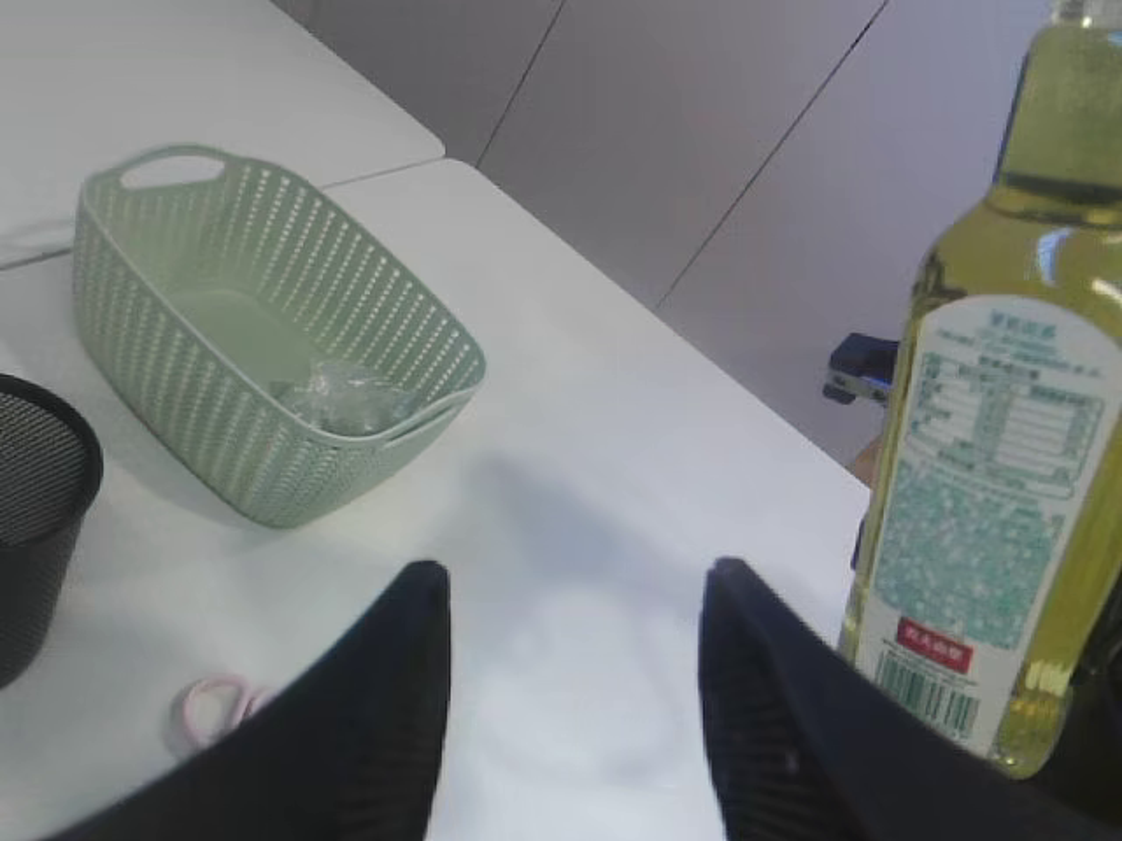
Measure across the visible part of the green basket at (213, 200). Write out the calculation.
Real size ≈ 17.4 cm
Opposite edges: (146, 425), (353, 218)
Apparent size = √((353 − 146)² + (425 − 218)²) = 293 px
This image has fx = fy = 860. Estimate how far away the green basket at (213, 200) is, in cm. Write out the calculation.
Distance = focal length × real size ÷ apparent size = 860 × 17.4 ÷ 293 = 51.1 cm
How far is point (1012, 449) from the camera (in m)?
0.191
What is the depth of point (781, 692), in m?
0.084
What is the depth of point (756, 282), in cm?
136.9
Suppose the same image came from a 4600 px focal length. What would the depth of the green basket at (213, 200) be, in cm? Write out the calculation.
Distance = focal length × real size ÷ apparent size = 4600 × 17.4 ÷ 293 = 273.2 cm
